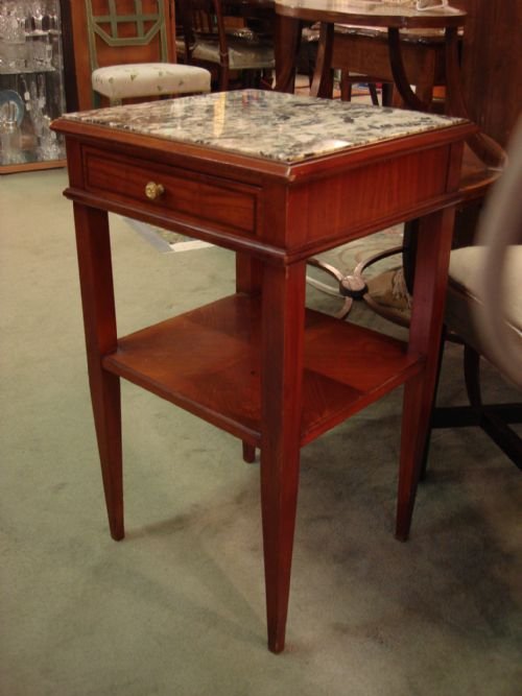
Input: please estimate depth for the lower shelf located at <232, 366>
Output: 1.9 metres
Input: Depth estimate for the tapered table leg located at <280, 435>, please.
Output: 1.7 metres
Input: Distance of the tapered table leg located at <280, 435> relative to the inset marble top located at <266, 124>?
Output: 0.4 metres
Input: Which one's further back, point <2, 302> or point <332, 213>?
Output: Point <2, 302>
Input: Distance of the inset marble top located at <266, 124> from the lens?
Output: 1.8 metres
